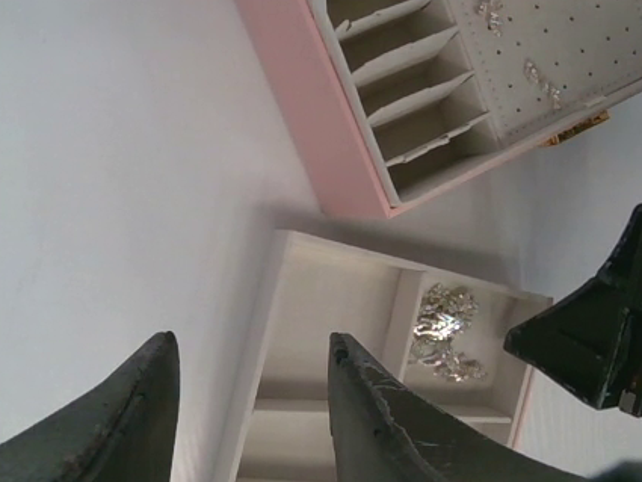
Prompt: How far is pixel (x=582, y=242) from pixel (x=399, y=426)?
(1) 37.7 cm
(2) 80.2 cm
Response: 1

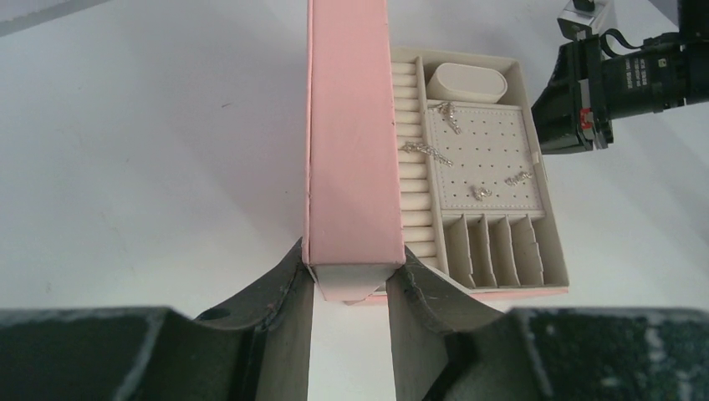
Prompt: How far is pixel (x=619, y=163) from pixel (x=169, y=63)?
(1) 100.0 cm
(2) 54.1 cm
(3) 184.8 cm
Response: 2

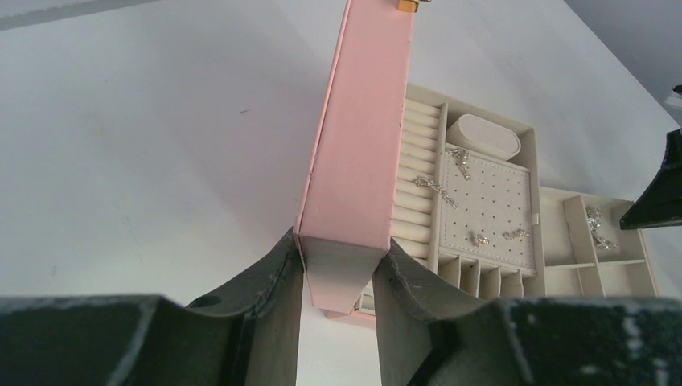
Prompt: How far is pixel (x=439, y=293) from pixel (x=70, y=176)?
(1) 35.3 cm
(2) 4.4 cm
(3) 17.7 cm
(4) 8.8 cm
Response: 1

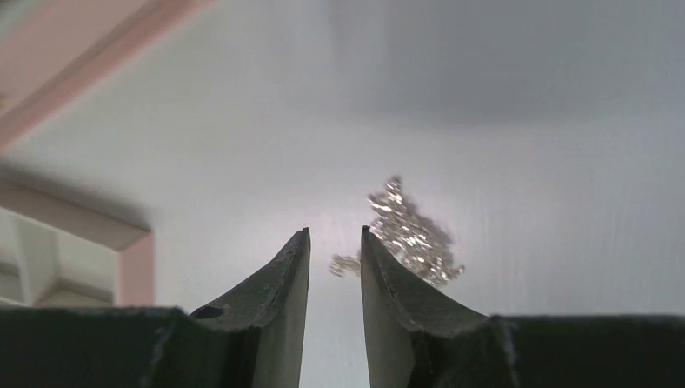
Prompt: How far is pixel (x=50, y=85) from pixel (x=271, y=222)?
(1) 16.6 cm
(2) 29.4 cm
Response: 1

